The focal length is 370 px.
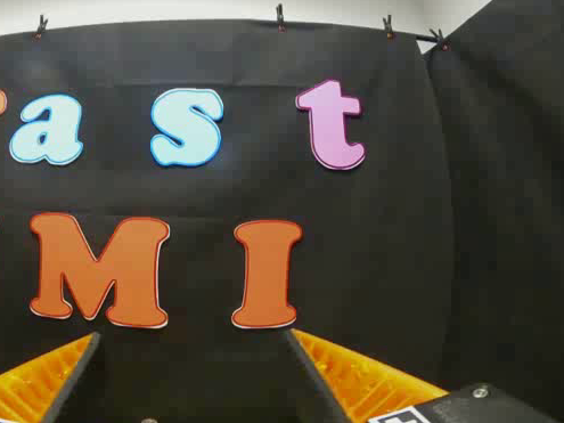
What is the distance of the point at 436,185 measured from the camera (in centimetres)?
104.1

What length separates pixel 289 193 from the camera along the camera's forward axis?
0.90m

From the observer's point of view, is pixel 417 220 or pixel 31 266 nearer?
pixel 31 266

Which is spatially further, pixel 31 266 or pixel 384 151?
pixel 384 151

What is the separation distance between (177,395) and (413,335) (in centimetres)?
66.4

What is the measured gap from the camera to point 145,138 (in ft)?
2.63

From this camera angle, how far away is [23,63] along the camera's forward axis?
715 millimetres

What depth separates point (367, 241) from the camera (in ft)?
3.11

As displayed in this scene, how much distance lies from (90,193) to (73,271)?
213mm

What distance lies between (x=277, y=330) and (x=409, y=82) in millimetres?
904

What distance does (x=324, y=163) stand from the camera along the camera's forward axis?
0.94m

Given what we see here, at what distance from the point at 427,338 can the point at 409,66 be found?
3.087 feet

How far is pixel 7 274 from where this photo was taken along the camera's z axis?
0.65 meters

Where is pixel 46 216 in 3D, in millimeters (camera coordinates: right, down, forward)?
(-525, 22, 696)

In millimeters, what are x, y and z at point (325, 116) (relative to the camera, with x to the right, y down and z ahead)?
(126, -285, 959)

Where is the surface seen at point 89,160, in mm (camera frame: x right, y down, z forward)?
(-444, -132, 752)

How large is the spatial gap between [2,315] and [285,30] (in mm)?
1166

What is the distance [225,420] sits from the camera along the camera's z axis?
2.650 feet

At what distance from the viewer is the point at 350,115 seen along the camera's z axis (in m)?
0.99

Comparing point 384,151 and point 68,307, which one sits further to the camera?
point 384,151

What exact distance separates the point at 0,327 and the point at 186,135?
710 millimetres
